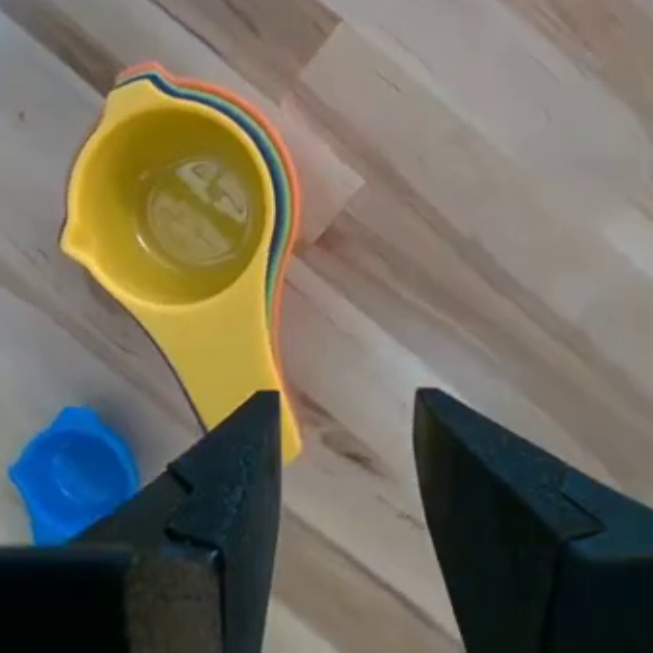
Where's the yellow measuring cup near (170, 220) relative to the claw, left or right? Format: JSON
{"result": "left"}
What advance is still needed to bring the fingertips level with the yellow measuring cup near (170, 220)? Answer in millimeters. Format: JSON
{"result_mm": 152}
